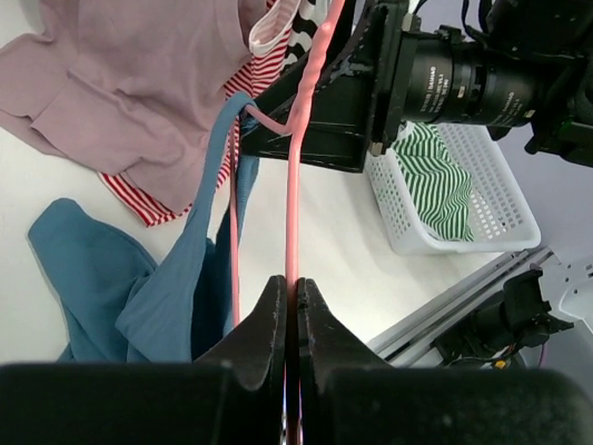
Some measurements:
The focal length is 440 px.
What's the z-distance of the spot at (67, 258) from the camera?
Around 0.469 m
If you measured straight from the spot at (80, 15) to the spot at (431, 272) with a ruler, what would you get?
Around 0.631 m
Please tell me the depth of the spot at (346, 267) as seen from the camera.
Around 0.637 m
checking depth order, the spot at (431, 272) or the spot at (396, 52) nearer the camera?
The spot at (396, 52)
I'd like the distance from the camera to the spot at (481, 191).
Around 0.790 m
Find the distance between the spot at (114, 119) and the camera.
Around 0.579 m
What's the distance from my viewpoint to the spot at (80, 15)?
Around 0.573 m
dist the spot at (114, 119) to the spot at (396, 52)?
Around 0.450 m
